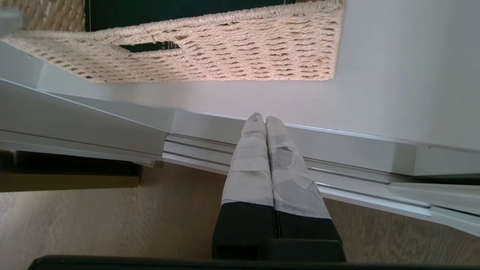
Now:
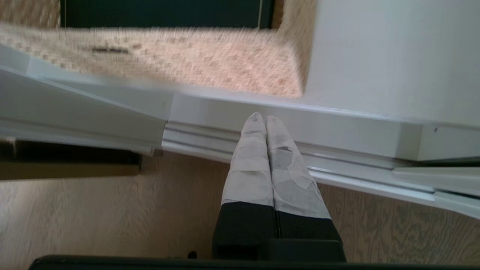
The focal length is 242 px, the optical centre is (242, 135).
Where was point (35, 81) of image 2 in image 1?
[44, 95]
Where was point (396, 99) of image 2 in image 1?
[389, 122]
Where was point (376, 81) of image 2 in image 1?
[370, 105]
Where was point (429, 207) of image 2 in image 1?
[426, 221]
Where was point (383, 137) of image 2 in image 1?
[380, 152]
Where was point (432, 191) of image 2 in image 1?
[428, 206]
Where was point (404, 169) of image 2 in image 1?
[400, 184]
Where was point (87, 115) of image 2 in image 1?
[91, 128]
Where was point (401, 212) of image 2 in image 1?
[399, 227]
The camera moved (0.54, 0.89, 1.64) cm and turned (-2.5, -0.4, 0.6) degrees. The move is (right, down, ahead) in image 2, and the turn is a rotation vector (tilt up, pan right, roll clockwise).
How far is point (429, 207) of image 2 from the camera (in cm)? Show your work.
In image 1: (426, 221)
Lens distortion: small
Without the rotation = (426, 221) rotated by (2.5, 0.4, -0.6) degrees = (427, 208)
Parallax in x = 427 - 429 = -2 px, too small to triangulate
Depth ≈ 67.5 cm
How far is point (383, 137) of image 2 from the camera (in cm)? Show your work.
In image 1: (380, 152)
Lens distortion: small
Without the rotation = (380, 152) rotated by (2.5, 0.4, -0.6) degrees = (382, 140)
Parallax in y = 140 - 137 = 3 px, too small to triangulate
Depth ≈ 66.5 cm
